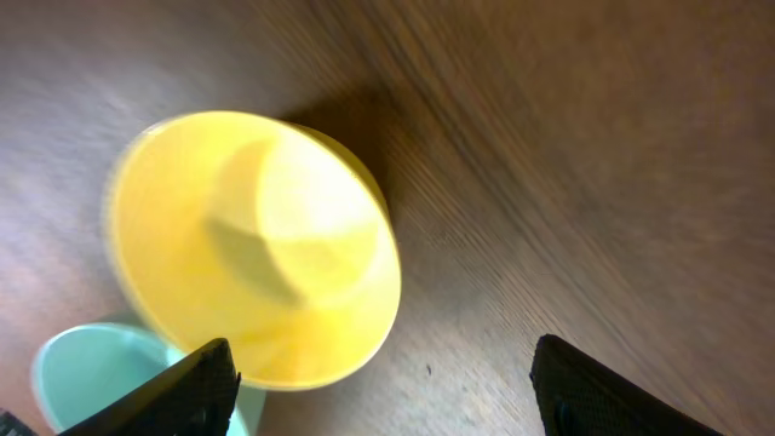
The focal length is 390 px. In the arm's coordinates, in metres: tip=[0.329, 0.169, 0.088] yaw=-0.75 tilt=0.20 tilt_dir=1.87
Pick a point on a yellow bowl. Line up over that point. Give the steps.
Yellow bowl: at (254, 253)
Spot straight below the gripper: (422, 221)
Offset right in the picture ~ -0.088 m
Offset up in the picture ~ -0.024 m
Picture right, in the arm's axes = (cos(yaw), sin(yaw)) = (cos(-0.75), sin(-0.75)) = (0.732, -0.682)
Picture up, in the arm's axes = (-sin(yaw), cos(yaw)) = (0.682, 0.732)
Move = offset right * picture right + offset up * picture up = -0.088 * (0.732, -0.682) + (-0.024) * (0.682, 0.732) = (-0.081, 0.042) m
Goal = tip + move = (0.329, 0.169) + (-0.081, 0.042) = (0.248, 0.211) m
Length of the move = sqrt((-0.081)**2 + 0.042**2) = 0.091 m
Lined up to begin with (within 0.02 m)? 0.091 >= 0.02, so no
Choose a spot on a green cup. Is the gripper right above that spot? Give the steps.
Green cup: at (95, 362)
Spot straight below the gripper: (422, 221)
Offset right in the picture ~ -0.187 m
Offset up in the picture ~ -0.097 m
Picture right, in the arm's axes = (cos(yaw), sin(yaw)) = (cos(-0.75), sin(-0.75)) = (0.732, -0.682)
Picture up, in the arm's axes = (-sin(yaw), cos(yaw)) = (0.682, 0.732)
Move = offset right * picture right + offset up * picture up = -0.187 * (0.732, -0.682) + (-0.097) * (0.682, 0.732) = (-0.203, 0.057) m
Goal = tip + move = (0.329, 0.169) + (-0.203, 0.057) = (0.126, 0.226) m
Length of the move = sqrt((-0.203)**2 + 0.057**2) = 0.211 m
Lined up (within 0.02 m)? 0.211 >= 0.02, so no
